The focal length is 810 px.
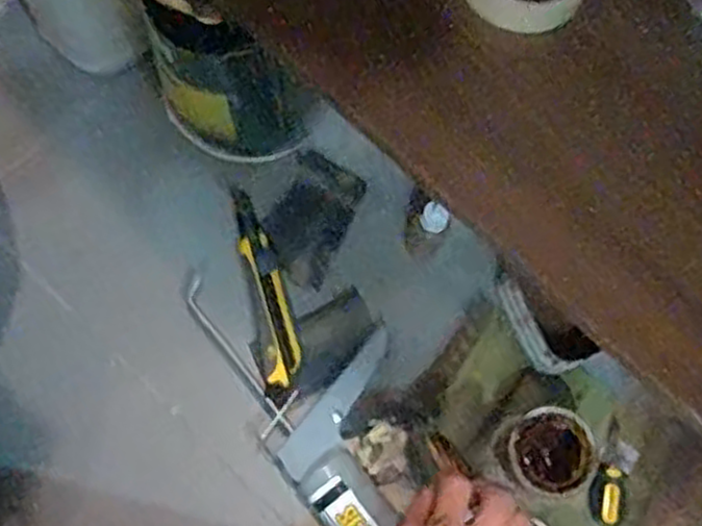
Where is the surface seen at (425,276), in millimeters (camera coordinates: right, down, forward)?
(71, 13, 763)

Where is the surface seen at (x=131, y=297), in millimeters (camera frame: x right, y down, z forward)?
(-197, 31, 745)

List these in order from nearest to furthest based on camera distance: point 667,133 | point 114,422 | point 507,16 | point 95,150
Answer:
point 507,16 < point 667,133 < point 114,422 < point 95,150

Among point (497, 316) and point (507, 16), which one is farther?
point (497, 316)

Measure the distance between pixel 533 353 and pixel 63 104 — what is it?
506 millimetres

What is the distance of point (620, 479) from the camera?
2.302 feet

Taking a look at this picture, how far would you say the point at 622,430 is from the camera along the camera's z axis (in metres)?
0.722

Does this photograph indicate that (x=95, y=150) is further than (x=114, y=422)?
Yes

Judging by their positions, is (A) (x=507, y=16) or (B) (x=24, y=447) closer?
(A) (x=507, y=16)

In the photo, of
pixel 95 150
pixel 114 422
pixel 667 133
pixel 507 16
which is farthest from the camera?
pixel 95 150

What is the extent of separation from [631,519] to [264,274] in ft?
1.292

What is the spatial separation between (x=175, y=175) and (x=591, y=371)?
0.430m

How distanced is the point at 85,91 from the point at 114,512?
0.396 m

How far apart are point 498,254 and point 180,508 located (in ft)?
1.180

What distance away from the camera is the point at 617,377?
708 mm

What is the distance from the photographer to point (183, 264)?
75.4 centimetres

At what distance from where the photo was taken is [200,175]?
30.80 inches

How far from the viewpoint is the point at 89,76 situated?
2.636ft

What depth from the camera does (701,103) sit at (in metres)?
0.640

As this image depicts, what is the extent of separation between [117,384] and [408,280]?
278mm

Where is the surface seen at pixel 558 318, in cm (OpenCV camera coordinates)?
(18.5, 4.9, 71.1)

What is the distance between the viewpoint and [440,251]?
0.764 metres

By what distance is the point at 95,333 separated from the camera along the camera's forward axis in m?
0.736
